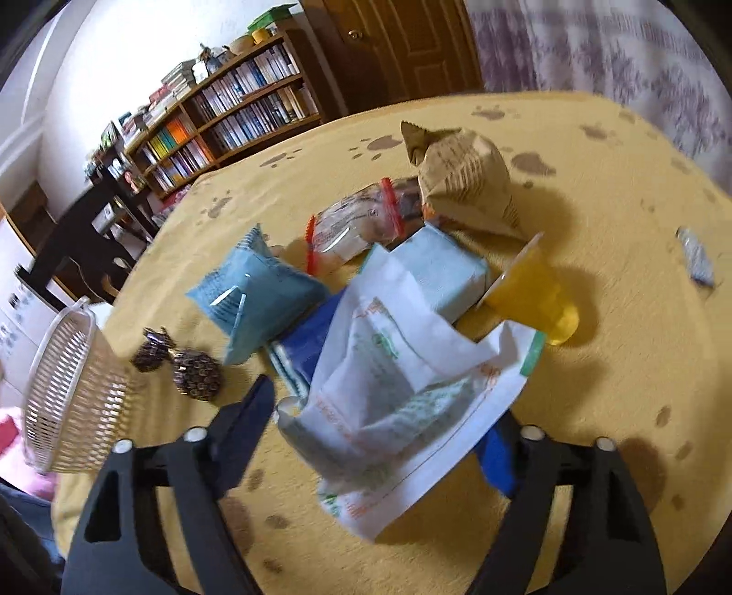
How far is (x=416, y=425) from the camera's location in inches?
3.23

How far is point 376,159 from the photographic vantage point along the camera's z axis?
26.1 centimetres

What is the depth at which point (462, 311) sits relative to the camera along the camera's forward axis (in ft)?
0.41

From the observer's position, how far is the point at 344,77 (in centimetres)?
119.2

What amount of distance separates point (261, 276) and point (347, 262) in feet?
0.20

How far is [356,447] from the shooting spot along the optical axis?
83 mm

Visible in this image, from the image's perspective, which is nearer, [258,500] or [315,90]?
[258,500]

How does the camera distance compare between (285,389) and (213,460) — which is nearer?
(213,460)

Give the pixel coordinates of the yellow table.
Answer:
[595, 412]

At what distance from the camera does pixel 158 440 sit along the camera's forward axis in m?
0.14

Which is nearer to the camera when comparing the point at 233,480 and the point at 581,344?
the point at 233,480

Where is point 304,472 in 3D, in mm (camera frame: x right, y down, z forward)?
(-28, 81, 114)

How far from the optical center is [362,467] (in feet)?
0.27

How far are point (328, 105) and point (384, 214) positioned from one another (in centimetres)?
146.8

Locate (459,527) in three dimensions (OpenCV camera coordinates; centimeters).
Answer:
(3.8, 9.0, 8.0)

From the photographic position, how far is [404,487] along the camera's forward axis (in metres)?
0.08

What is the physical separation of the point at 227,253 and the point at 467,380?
24.1 cm

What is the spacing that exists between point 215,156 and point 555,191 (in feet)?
6.26
